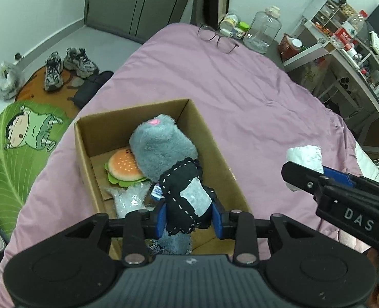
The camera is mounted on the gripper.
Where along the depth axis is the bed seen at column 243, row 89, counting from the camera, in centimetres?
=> 46.2 centimetres
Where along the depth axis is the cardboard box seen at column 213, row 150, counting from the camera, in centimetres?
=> 24.1 centimetres
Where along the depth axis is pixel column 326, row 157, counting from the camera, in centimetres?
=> 46.1 centimetres
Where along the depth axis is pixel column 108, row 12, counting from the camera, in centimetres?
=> 101.9 centimetres
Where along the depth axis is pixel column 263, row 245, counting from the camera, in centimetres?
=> 27.9 centimetres
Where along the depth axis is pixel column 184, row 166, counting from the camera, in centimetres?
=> 14.7 centimetres
